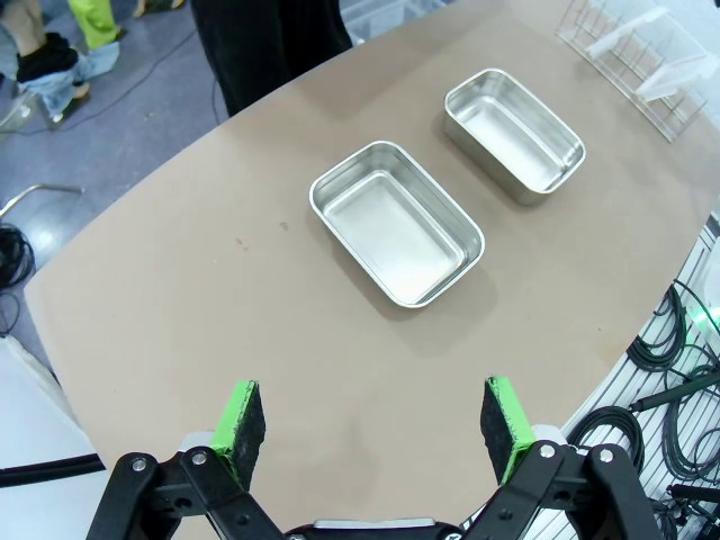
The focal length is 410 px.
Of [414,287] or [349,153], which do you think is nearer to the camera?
[414,287]

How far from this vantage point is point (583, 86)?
570 millimetres

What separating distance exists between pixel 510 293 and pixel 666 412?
17.54 inches

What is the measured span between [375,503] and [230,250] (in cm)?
33.9

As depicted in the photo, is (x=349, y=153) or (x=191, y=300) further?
(x=349, y=153)

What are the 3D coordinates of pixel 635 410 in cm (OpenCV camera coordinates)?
(46.4, 22.6, 55.2)

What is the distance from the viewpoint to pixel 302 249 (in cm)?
47.9

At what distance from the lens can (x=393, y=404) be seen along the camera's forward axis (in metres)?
0.433

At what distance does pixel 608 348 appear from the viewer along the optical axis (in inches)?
17.78

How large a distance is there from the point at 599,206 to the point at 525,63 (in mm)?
271

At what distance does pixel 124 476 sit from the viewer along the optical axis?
3.18 inches

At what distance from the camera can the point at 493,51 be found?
1.901 ft

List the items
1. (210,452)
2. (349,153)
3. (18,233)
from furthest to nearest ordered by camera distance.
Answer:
(18,233) > (349,153) > (210,452)

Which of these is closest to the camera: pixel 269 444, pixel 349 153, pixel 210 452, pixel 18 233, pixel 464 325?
pixel 210 452

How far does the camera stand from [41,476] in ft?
1.803

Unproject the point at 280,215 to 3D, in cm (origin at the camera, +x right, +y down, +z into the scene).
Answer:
(-9.7, -7.4, 49.0)

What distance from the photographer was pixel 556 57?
585 millimetres

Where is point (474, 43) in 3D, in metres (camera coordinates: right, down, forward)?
(0.190, -0.385, 0.583)

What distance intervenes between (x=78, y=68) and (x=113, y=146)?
2.106 ft

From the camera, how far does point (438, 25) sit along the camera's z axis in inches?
23.33

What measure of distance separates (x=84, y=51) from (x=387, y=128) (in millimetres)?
2282

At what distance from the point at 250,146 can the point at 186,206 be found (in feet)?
0.383

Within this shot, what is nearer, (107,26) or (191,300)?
(191,300)
